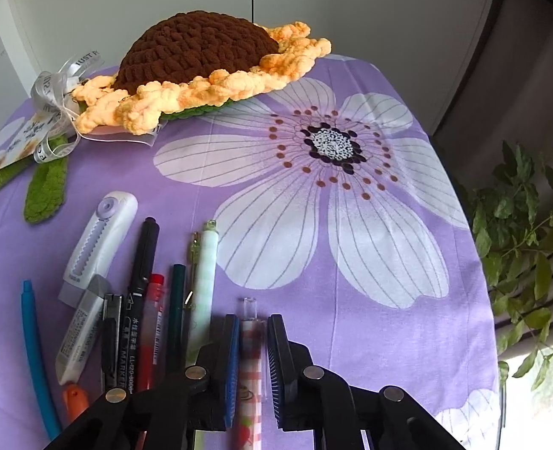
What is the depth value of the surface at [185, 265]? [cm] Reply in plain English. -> It's 13.1 cm away.
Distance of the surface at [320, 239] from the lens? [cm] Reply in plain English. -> It's 15.0 cm away.
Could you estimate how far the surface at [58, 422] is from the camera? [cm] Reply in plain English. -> Approximately 7.3 cm.
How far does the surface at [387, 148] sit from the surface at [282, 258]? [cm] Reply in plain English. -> Roughly 13.6 cm.
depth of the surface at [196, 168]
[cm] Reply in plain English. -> Roughly 17.3 cm from the viewpoint.
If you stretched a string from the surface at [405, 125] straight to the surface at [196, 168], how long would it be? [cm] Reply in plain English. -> About 19.7 cm.
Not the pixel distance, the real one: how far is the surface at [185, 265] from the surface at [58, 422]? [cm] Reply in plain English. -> They're about 12.4 cm apart.
